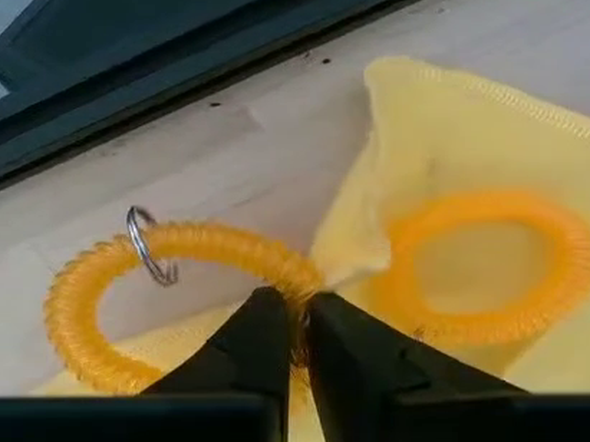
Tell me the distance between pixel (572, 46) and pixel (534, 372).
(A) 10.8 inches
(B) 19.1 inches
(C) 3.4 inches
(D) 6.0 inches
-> (C) 3.4 inches
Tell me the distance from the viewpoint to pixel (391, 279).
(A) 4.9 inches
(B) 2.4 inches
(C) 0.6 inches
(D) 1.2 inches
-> (A) 4.9 inches
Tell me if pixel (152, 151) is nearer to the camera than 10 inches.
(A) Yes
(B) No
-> (A) Yes
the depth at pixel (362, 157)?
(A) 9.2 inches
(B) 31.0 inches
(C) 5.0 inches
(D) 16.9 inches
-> (C) 5.0 inches
